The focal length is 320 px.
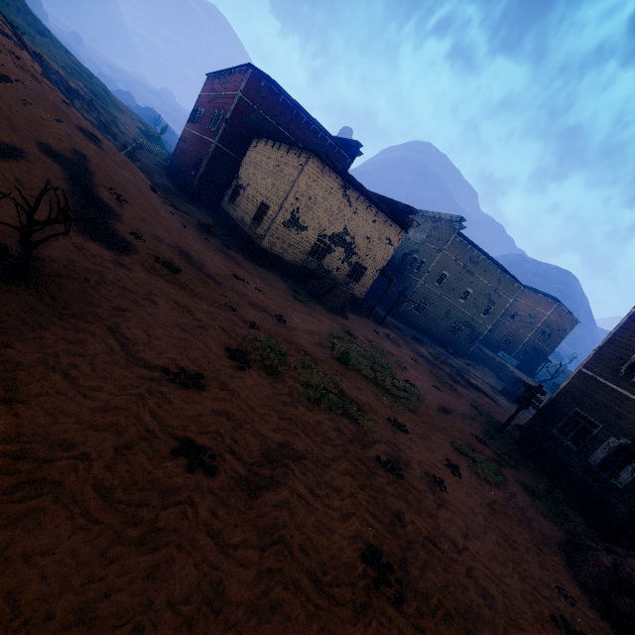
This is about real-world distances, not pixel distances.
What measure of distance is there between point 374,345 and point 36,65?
21262mm

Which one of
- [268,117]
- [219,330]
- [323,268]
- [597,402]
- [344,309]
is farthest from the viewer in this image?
[268,117]

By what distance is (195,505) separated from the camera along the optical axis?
4.16 m

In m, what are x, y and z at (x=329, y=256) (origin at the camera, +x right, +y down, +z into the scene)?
(0.87, -4.26, 22.19)

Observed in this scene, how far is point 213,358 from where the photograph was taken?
293 inches

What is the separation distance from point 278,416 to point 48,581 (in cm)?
441

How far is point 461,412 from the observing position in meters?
15.9

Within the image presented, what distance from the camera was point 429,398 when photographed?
49.4ft

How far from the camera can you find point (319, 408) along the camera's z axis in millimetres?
8227

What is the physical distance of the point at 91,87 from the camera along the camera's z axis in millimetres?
45125

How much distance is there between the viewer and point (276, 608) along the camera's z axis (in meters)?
3.65

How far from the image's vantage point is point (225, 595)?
3.48m

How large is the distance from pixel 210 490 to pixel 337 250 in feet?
63.5

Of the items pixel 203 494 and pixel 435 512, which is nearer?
pixel 203 494

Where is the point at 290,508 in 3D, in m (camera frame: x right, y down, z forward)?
(-0.43, 3.00, 4.98)

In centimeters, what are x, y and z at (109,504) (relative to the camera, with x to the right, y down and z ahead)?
(-236, 212, 361)

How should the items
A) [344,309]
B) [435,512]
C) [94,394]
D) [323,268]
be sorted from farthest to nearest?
[323,268]
[344,309]
[435,512]
[94,394]

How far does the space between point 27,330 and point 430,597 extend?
25.0 ft

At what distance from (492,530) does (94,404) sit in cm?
905

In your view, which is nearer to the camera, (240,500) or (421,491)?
(240,500)

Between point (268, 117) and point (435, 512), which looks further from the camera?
point (268, 117)

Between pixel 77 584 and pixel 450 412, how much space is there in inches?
584

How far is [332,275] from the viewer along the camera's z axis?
23.2 metres
